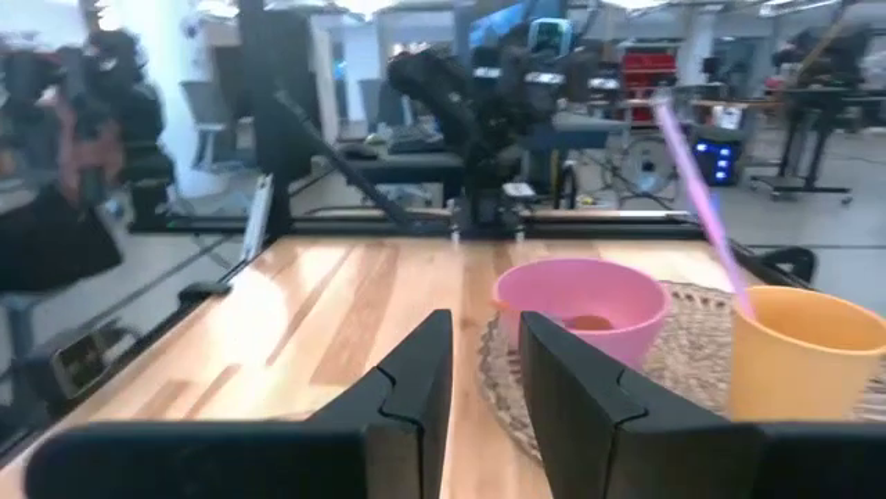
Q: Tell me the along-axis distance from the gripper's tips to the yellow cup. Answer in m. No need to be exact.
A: 0.17m
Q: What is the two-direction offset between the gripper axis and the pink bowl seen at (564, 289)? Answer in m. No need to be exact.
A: 0.11m right / 0.15m down
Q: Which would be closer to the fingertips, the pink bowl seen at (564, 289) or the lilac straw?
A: The lilac straw
